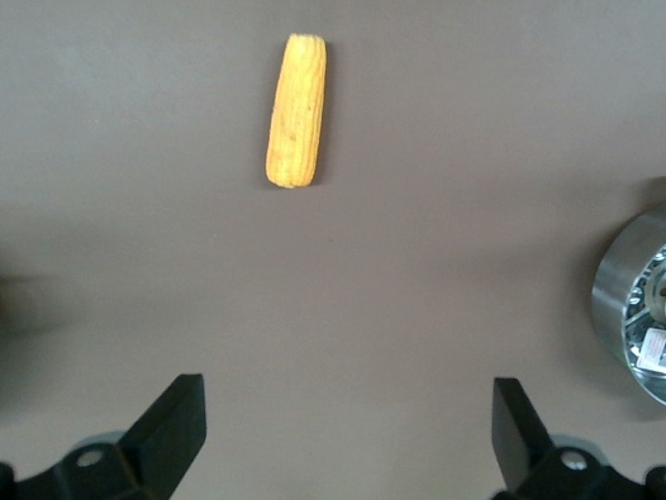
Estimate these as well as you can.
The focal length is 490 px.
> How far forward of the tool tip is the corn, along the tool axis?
The approach depth from the fingertips to the corn is about 342 mm.
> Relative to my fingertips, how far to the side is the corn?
The left/right displacement of the corn relative to the tool tip is 69 mm left.
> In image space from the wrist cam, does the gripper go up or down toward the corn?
In the camera picture, the vertical way to aim at the corn is up.
